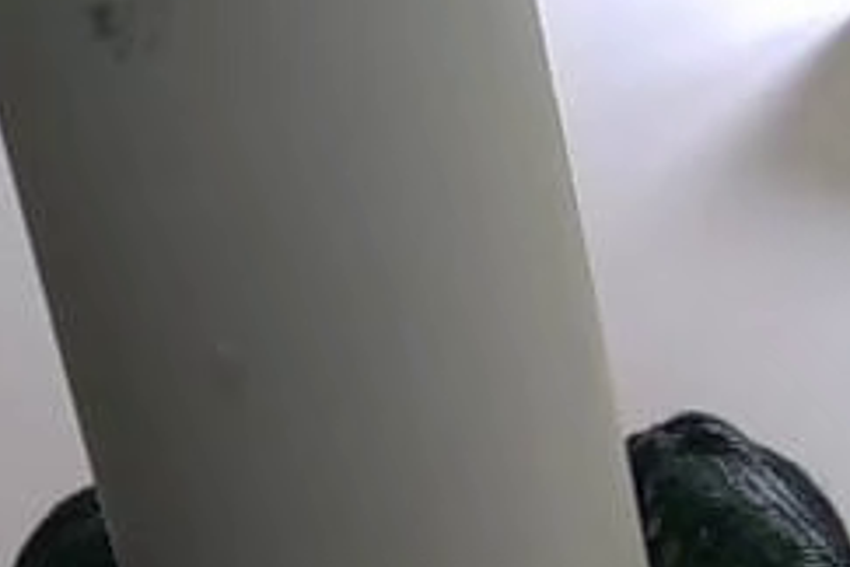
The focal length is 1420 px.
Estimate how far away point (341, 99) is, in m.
0.061
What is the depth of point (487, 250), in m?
0.064
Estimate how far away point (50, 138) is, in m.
0.064
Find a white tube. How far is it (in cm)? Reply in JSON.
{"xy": [302, 348], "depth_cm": 6.2}
